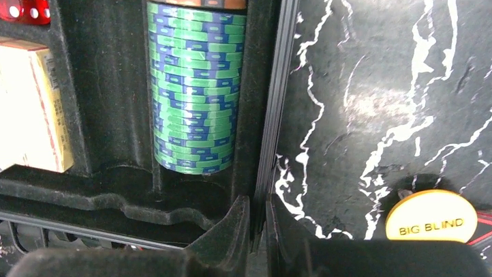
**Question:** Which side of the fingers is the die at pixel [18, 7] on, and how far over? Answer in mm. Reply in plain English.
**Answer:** Something like 102 millimeters to the left.

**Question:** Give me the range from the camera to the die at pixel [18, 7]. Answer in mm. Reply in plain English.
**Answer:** 132 millimeters from the camera.

